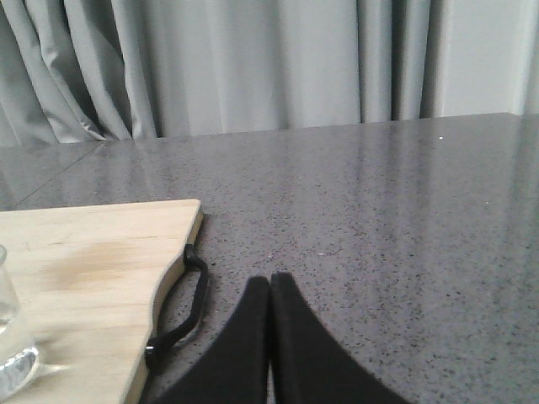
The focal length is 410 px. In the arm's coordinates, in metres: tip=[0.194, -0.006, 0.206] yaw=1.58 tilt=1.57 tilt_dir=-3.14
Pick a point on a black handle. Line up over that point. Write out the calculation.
Black handle: at (199, 293)
Going straight down, the gripper lands: below the picture
Error right in the picture ≈ -0.055 m
Error up in the picture ≈ 0.130 m
Picture right, in the arm's axes = (cos(yaw), sin(yaw)) = (cos(1.58), sin(1.58)) = (-0.009, 1.000)
Picture up, in the arm's axes = (-sin(yaw), cos(yaw)) = (-1.000, -0.009)
Move = error right × picture right + error up × picture up = -0.055 × (-0.009, 1.000) + 0.130 × (-1.000, -0.009) = (-0.130, -0.056) m
New position = tip + move = (0.194, -0.006) + (-0.130, -0.056) = (0.064, -0.062) m
Distance to move = √((-0.130)² + (-0.056)²) = 0.142 m
Already lined up (within 0.02 m)? 0.142 ≥ 0.02, so no
